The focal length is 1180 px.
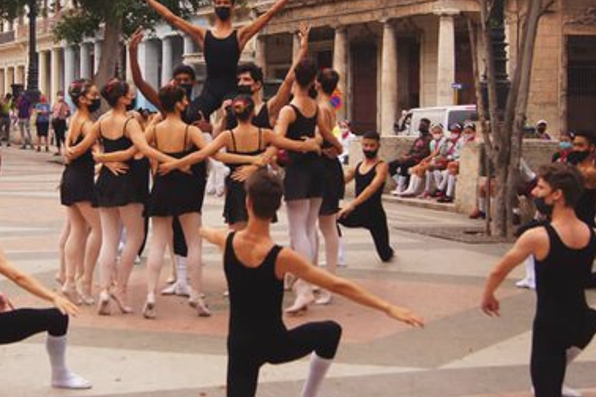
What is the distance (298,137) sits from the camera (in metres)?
9.22

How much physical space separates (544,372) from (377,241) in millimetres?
5612

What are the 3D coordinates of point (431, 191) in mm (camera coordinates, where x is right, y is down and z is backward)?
(2138, -115, -19063)

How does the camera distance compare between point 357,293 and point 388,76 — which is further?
point 388,76

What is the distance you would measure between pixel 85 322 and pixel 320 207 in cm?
226

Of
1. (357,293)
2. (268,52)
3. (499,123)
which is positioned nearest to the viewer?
(357,293)

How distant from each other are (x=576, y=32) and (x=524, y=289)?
1057 inches

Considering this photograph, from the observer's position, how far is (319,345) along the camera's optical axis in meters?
5.84

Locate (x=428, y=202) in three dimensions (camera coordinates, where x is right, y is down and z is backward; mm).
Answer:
(2025, 60, -18497)

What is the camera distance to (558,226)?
6.30 m

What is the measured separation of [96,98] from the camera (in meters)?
9.58

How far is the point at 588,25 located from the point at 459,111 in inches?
501

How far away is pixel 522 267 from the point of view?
39.0ft

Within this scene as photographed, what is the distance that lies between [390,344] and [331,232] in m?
1.88

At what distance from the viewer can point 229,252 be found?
5.62 meters

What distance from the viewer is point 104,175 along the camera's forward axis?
9.07m

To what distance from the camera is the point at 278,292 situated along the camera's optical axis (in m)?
5.63

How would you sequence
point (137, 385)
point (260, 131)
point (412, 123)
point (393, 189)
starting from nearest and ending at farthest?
point (137, 385) < point (260, 131) < point (393, 189) < point (412, 123)

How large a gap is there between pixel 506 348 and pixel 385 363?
99 centimetres

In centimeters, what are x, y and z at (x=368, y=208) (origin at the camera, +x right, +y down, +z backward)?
(68, 10, -1146)

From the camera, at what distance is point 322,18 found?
41368 mm

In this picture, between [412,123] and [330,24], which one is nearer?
[412,123]

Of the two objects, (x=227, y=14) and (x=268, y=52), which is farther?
(x=268, y=52)
